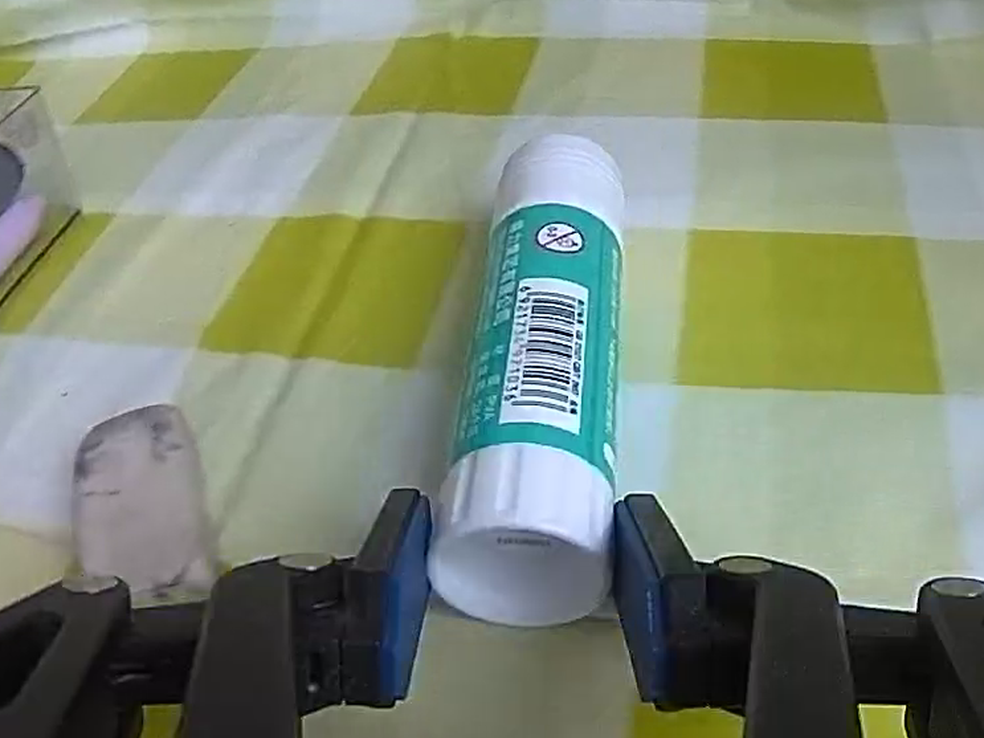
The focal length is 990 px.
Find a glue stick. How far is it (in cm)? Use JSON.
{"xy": [533, 459], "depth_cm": 14.0}
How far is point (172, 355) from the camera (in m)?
0.221
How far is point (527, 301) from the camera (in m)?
0.171
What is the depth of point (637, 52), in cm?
31.4
